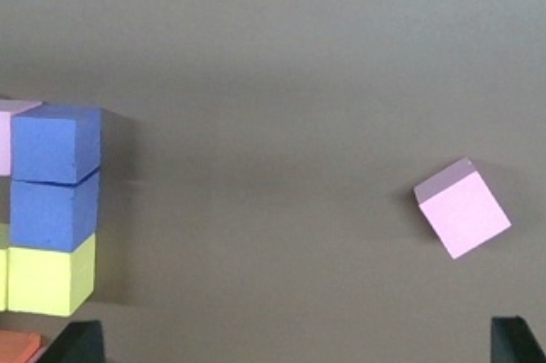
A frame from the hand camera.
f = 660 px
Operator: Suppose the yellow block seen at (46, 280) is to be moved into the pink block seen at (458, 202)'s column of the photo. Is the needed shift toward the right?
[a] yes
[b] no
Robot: [a]
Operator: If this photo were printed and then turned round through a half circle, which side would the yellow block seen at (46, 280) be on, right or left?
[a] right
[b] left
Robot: [a]
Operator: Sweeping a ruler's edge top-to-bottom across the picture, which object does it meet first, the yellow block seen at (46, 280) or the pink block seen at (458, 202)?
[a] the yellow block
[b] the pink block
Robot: [b]
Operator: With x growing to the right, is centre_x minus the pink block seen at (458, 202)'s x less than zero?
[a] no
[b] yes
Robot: [b]
